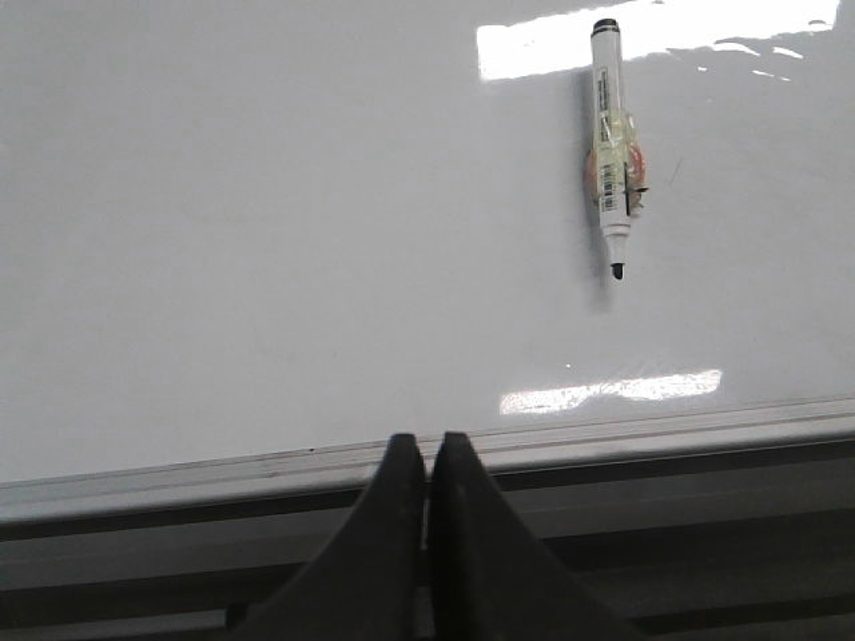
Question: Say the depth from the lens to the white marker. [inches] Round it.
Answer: 13 in.

